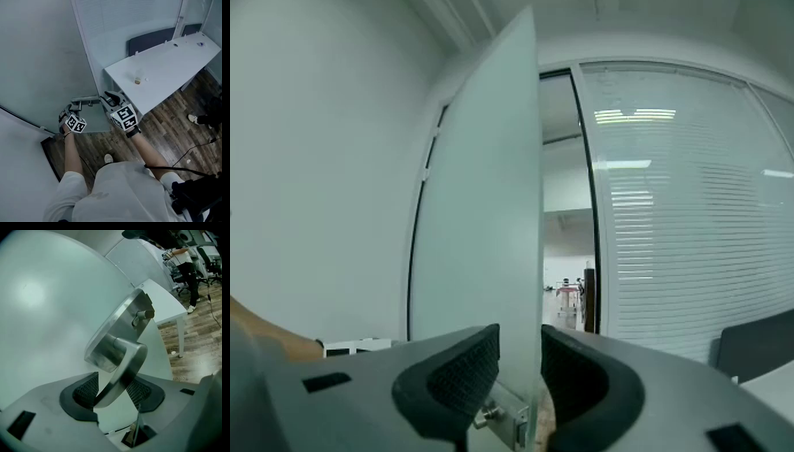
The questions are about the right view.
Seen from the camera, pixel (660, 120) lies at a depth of 55.6 centimetres.
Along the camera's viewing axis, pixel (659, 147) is 53.6 centimetres out.
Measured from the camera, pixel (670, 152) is 51.5 centimetres away.
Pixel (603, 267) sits 50.4 centimetres from the camera.
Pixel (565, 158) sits 280.4 centimetres from the camera.
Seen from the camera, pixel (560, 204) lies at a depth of 266.4 centimetres.
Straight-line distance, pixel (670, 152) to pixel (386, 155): 153.4 centimetres.
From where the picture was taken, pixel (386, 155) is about 98.5 centimetres away.
